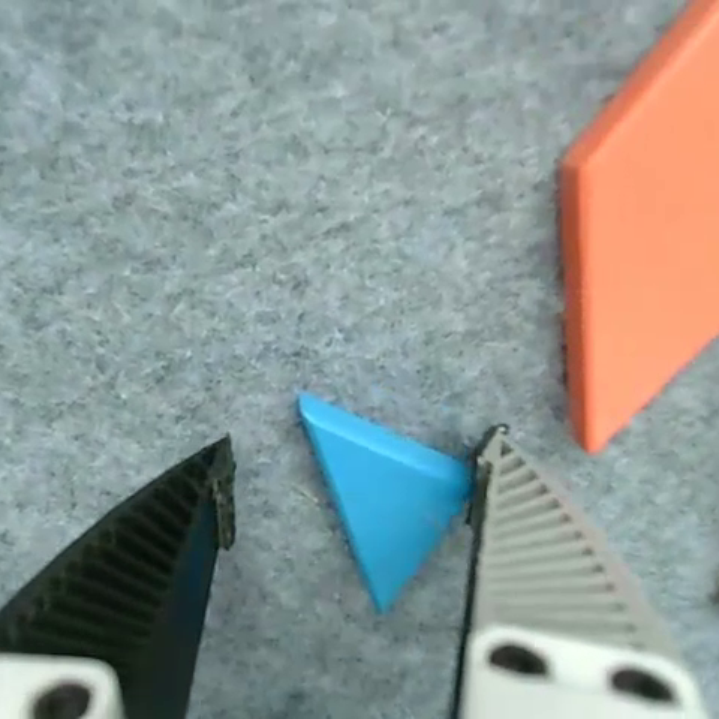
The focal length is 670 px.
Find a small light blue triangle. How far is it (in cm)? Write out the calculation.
Pixel: (385, 486)
Edge pixels: (336, 504), (453, 457)
Span in pixels = √((453 − 336)² + (504 − 457)²) = 126 px
Real span ≈ 2.2 cm
Distance = focal length × real span ÷ span in pixels = 670 × 2.2 ÷ 126 = 11.7 cm
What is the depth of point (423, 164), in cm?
10.6
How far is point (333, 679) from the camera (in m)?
0.149
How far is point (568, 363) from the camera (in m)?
0.116
